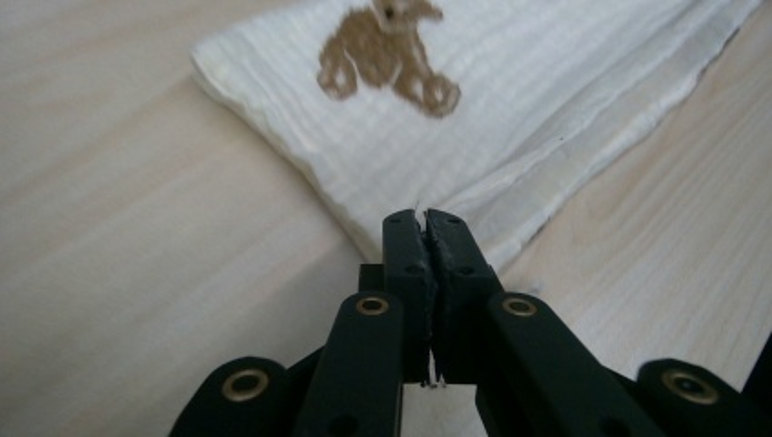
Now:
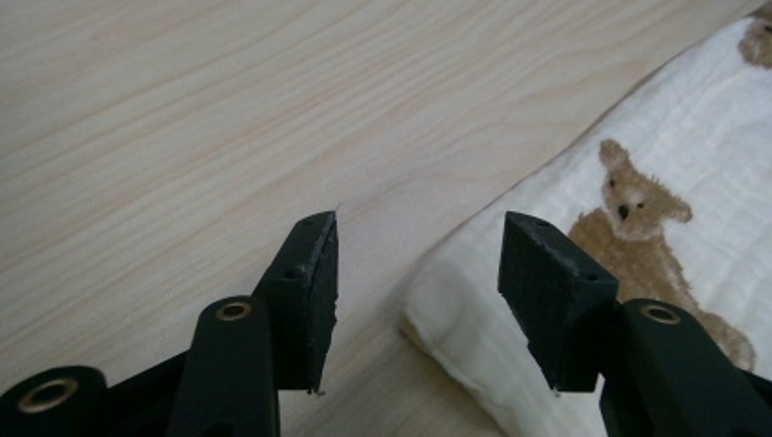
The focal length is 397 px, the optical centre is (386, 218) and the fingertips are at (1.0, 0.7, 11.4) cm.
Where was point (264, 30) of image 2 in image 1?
out of view
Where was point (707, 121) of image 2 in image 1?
out of view
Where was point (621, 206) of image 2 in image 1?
[388, 9]
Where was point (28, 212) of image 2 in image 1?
out of view
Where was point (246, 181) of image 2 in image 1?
out of view
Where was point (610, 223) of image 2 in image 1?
[377, 20]
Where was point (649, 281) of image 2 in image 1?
[397, 54]
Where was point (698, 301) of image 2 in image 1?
[431, 66]
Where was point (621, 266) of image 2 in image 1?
[379, 46]
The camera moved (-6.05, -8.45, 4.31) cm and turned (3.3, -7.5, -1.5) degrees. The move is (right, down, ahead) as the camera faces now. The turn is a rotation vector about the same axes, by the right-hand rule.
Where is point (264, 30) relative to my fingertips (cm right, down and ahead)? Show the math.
Same point in image 1: out of view, so can't triangulate
Depth by eye ~ 19.8 cm
Right of the camera = (x - centre x) * depth / focal length = (264 - 386) * 19.8 / 397 = -6.1 cm
Down from the camera = (y - centre y) * depth / focal length = (30 - 218) * 19.8 / 397 = -9.4 cm
From the fingertips = (right, down, depth) - fingertips = (-6.1, -9.4, 19.8) - (1.0, 0.7, 11.4) = (-7.1, -10.1, 8.4) cm
Between the fingers? no
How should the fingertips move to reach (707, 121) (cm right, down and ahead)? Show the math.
Same point in image 1: out of view, so can't triangulate
Depth by eye ~ 16.9 cm
Right of the camera ~ 13.9 cm
Down from the camera ~ -4.2 cm
From the fingertips = (right, down, depth) - fingertips = (13.9, -4.2, 16.9) - (1.0, 0.7, 11.4) = (12.9, -4.9, 5.5) cm
Between the fingers? no
